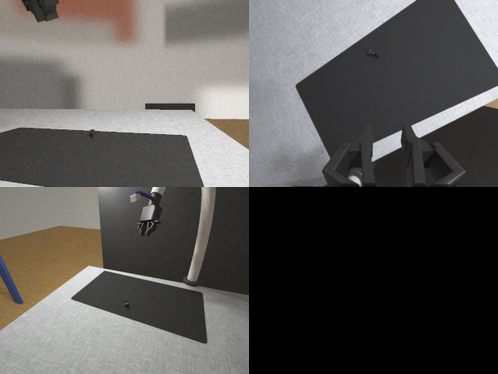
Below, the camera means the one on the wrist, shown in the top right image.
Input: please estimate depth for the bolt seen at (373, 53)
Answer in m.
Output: Its depth is about 0.383 m.
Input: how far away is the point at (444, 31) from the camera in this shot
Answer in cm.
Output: Roughly 34.6 cm from the viewpoint.
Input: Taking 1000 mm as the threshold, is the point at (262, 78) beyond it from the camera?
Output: Nope
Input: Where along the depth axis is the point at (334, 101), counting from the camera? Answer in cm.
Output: It's roughly 43.5 cm from the lens.
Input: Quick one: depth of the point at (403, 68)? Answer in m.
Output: Approximately 0.376 m.
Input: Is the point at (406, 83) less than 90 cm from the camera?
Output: Yep
